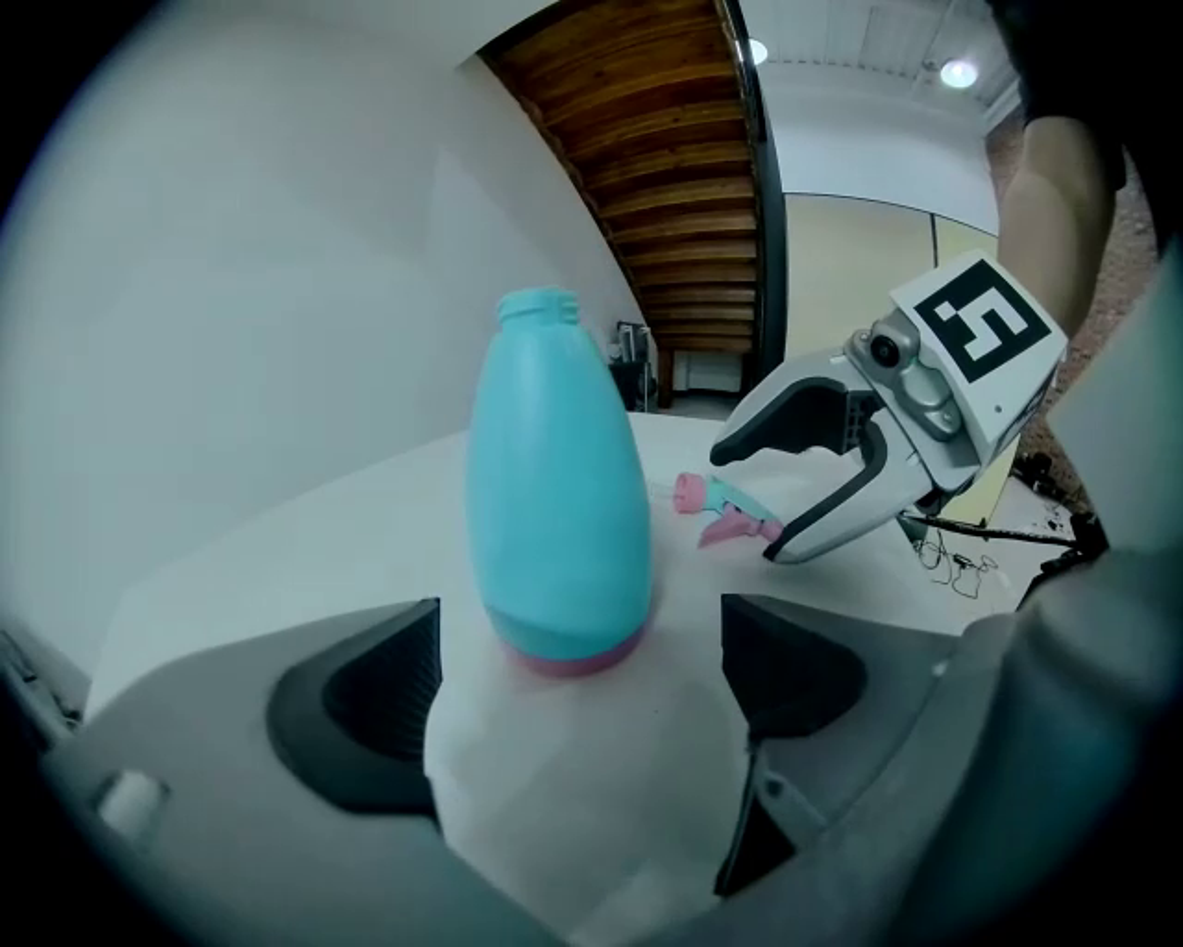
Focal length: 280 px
How wide must the gripper open to fit around the teal spray bottle? Round it.
0.06 metres or so.
